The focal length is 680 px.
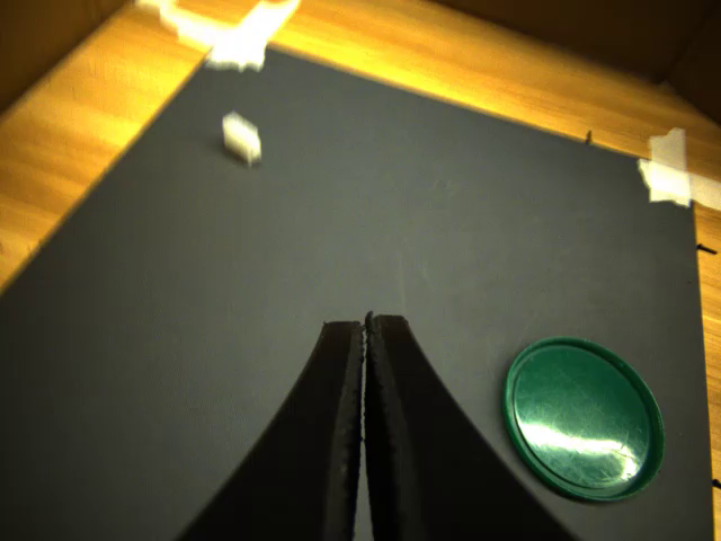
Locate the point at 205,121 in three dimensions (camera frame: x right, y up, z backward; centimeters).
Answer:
(-10.7, 10.2, -47.1)

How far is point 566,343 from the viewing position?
1.231 ft

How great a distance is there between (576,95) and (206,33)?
0.29 meters

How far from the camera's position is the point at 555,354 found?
0.37 metres

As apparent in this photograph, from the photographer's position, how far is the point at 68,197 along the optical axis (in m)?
0.42

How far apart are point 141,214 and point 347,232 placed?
4.93 inches

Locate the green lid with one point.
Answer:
[582, 416]

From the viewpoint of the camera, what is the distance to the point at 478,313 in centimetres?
38.8

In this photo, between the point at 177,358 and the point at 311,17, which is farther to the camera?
the point at 311,17

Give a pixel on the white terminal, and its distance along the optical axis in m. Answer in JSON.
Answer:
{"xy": [242, 135], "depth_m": 0.445}

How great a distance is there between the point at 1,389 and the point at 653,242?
1.237 feet

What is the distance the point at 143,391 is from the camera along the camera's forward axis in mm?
344

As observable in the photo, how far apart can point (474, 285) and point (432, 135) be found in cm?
13.0

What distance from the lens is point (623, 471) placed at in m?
0.33

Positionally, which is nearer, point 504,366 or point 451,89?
point 504,366

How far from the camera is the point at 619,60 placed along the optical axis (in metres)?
0.56

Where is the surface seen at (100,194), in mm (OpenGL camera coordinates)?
(-159, 46, -422)

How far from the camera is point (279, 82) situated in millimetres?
505
